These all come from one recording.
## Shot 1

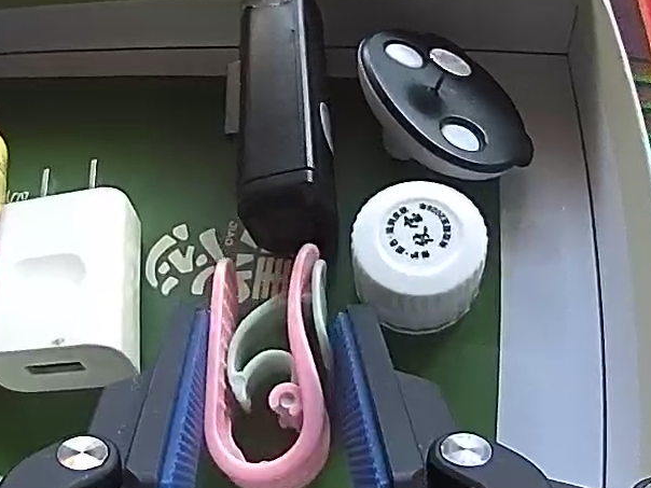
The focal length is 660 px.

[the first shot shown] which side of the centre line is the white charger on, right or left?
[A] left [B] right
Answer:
[A]
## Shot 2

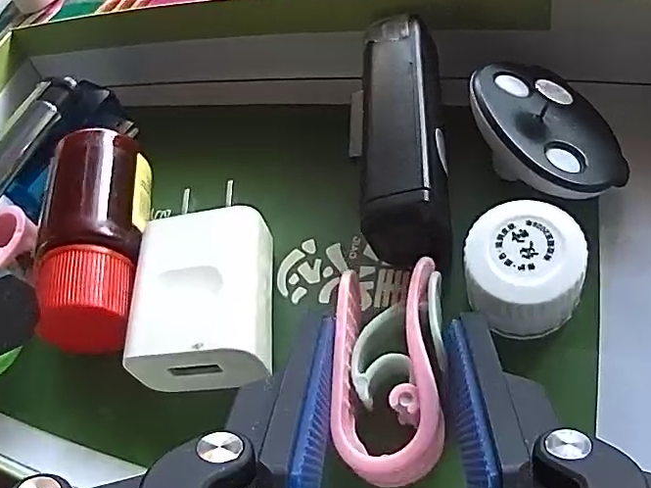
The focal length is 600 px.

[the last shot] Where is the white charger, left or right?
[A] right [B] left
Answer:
[B]
